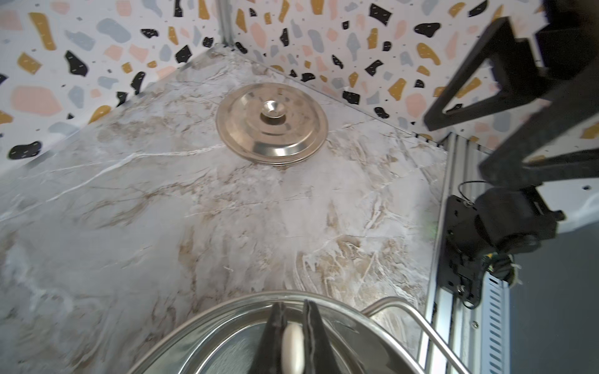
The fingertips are 24.5 centimetres off the table.
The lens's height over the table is 35.1 centimetres.
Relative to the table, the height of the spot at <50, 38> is 12.1 centimetres.
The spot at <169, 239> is 0.0 centimetres above the table.
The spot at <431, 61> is 12.5 centimetres above the table.
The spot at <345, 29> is 11.9 centimetres above the table.
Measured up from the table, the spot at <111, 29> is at 10.4 centimetres.
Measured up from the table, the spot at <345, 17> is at 13.9 centimetres.
